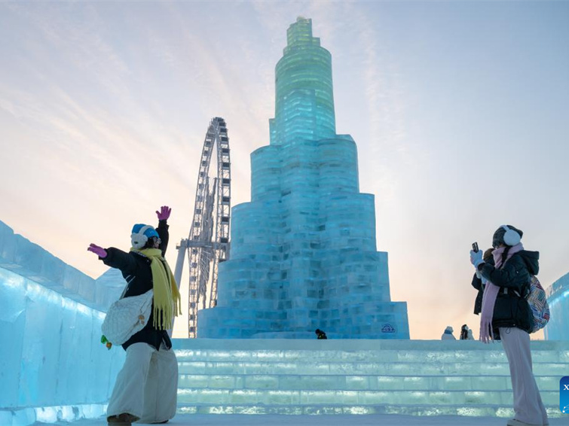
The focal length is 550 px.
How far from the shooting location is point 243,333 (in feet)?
50.4

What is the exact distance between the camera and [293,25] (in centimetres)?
1894

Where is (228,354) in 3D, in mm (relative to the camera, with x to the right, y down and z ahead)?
(-860, 2191, 8477)

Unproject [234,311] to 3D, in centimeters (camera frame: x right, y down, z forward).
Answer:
(-143, 278, 1554)

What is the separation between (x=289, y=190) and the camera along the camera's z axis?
17.1 m

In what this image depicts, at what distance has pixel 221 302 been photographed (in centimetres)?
1611

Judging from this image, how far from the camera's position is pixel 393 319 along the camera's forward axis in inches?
577

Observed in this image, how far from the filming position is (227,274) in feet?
53.5

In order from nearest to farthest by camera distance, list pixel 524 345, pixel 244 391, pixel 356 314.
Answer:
1. pixel 524 345
2. pixel 244 391
3. pixel 356 314

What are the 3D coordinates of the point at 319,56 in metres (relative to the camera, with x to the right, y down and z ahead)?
(1.14, -5.18, 18.10)

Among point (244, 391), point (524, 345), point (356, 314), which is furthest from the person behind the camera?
point (356, 314)

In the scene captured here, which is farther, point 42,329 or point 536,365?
point 536,365

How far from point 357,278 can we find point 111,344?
37.4 ft

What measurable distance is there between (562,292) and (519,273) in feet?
16.4

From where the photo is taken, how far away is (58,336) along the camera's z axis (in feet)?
17.1

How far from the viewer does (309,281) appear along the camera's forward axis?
52.3 ft

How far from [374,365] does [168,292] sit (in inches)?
166

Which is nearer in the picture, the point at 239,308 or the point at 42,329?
the point at 42,329

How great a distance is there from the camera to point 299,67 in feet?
58.9

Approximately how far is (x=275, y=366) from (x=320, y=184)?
9.69 metres

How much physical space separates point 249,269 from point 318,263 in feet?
6.68

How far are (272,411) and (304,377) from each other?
93 centimetres

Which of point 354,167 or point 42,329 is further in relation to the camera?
point 354,167
